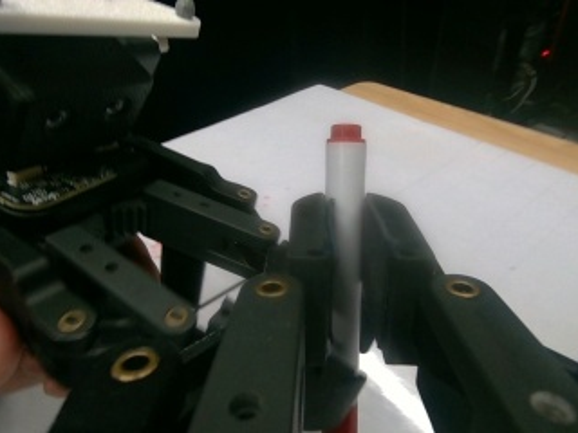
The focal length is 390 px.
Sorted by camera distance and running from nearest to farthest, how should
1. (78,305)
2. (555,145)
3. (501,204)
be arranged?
(78,305), (501,204), (555,145)

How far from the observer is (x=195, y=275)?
0.164m

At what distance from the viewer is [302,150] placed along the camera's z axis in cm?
44.1

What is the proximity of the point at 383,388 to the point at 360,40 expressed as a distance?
52.74 inches

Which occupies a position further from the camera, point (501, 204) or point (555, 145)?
point (555, 145)

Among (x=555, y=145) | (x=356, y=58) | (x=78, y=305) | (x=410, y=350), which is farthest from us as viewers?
(x=356, y=58)

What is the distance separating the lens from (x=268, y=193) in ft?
1.248

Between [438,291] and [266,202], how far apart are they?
30.5cm

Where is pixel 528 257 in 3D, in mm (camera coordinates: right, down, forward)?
(177, 30, 278)

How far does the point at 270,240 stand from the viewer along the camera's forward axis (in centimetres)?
13.4

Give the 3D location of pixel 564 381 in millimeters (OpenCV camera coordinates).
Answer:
(35, 21, 48)

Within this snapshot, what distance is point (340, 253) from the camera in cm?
9.8

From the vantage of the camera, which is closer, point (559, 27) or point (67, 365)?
point (67, 365)

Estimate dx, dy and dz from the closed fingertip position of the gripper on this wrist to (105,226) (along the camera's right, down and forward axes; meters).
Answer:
(-0.077, -0.003, 0.024)

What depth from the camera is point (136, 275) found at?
0.348ft

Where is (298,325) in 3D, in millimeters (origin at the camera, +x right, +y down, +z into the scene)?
(2, 17, 62)

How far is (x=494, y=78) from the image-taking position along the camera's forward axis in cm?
160.0

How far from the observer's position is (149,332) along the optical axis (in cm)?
9.7

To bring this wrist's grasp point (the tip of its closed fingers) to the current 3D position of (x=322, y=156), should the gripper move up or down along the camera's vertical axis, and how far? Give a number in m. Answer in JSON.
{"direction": "up", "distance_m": 0.072}

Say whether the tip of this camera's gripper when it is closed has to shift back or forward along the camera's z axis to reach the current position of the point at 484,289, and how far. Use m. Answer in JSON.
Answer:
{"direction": "back", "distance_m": 0.044}

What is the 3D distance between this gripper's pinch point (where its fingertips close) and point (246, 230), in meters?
0.039

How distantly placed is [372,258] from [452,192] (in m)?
0.296

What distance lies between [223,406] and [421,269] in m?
0.044

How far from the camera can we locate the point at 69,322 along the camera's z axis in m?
0.096

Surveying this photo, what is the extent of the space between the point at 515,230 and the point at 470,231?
3.5 cm

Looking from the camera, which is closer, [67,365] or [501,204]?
[67,365]
